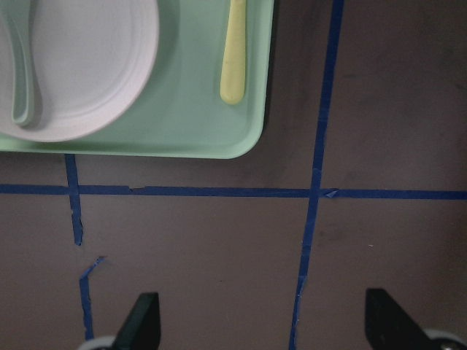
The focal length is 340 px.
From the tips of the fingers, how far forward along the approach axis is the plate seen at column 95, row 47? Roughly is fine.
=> approx. 15 centimeters
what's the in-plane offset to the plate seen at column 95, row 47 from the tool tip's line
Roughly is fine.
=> left 13 centimeters / up 15 centimeters
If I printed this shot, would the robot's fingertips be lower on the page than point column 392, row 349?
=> no
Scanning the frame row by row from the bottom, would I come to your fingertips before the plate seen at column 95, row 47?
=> yes
